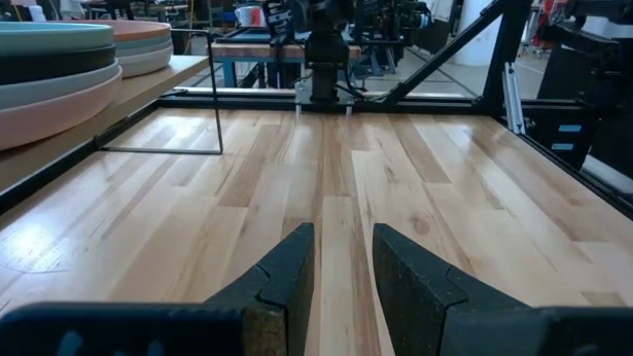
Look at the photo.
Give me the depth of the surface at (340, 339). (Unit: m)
0.245 meters.
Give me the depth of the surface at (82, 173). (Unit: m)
0.466 meters.
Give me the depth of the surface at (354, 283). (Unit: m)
0.294 meters.
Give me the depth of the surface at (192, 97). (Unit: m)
0.776 meters.
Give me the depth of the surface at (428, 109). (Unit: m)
0.725 meters.
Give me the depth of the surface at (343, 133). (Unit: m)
0.616 meters.
